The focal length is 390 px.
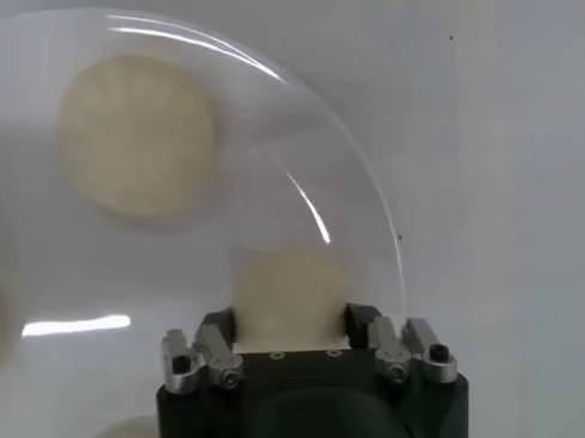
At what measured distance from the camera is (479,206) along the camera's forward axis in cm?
29.8

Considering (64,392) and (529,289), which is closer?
(64,392)

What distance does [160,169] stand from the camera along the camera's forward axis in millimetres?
210

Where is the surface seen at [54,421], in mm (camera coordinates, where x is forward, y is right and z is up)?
(197, -126, -108)

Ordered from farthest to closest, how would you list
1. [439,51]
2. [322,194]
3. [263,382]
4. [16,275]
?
[439,51]
[322,194]
[16,275]
[263,382]

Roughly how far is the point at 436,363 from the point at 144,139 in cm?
17.5

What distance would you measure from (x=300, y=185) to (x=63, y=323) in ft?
0.507

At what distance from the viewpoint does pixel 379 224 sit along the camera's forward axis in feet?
0.858

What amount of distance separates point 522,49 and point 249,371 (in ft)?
1.052

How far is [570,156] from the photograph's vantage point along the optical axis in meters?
0.329

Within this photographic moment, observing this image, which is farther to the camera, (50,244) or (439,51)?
(439,51)

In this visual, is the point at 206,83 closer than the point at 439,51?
Yes

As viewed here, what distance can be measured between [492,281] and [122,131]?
10.78 inches

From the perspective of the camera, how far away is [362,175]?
0.256 m

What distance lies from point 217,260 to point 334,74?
0.143m

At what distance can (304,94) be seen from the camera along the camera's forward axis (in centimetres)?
24.0

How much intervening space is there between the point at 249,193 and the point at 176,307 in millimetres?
79

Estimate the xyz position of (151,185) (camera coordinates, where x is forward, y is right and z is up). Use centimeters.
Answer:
(20.9, -7.6, 1.8)

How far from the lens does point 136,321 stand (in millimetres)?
213

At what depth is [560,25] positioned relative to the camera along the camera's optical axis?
1.087ft

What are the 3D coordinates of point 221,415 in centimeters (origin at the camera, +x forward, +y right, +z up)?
(13.2, -2.5, -6.8)

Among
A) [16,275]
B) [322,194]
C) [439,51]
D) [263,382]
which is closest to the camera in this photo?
[263,382]

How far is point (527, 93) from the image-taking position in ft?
1.039
